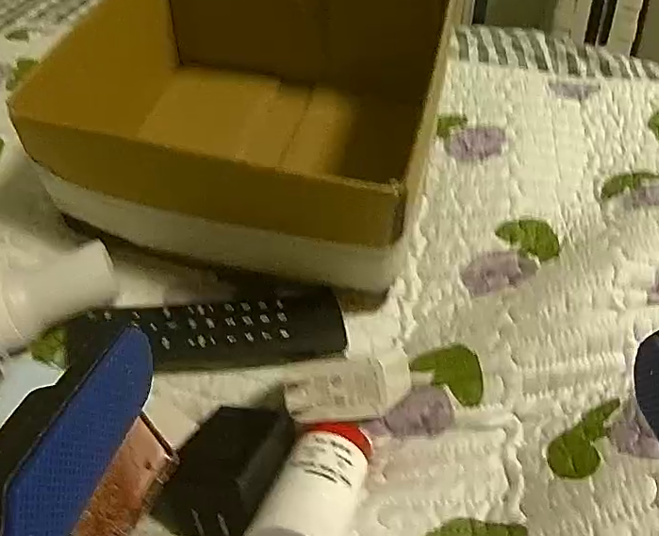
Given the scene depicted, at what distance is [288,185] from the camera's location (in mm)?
254

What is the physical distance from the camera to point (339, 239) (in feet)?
0.899

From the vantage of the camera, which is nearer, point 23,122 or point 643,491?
point 643,491

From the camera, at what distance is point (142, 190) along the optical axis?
0.918 feet

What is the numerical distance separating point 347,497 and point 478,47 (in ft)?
1.322

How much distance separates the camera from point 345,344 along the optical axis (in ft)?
0.986

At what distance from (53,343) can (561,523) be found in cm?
26.9

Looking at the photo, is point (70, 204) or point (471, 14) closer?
point (70, 204)

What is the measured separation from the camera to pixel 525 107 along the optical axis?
1.392ft

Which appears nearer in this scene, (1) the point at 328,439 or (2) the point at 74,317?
(1) the point at 328,439

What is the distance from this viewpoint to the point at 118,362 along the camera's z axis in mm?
99

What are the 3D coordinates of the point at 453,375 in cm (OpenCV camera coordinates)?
(6.1, 5.5, 28.6)

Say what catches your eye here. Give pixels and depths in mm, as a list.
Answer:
- white red-capped bottle (314, 497): 219 mm
- red rose-patterned box (123, 497): 220 mm
- black charger (227, 475): 224 mm
- black remote (217, 328): 304 mm
- small white tube (350, 385): 264 mm

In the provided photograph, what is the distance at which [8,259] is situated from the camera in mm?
327

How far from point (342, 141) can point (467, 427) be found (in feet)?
0.724

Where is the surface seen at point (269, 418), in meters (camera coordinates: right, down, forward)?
(-0.028, 0.070, 0.262)

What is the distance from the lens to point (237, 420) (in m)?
0.262
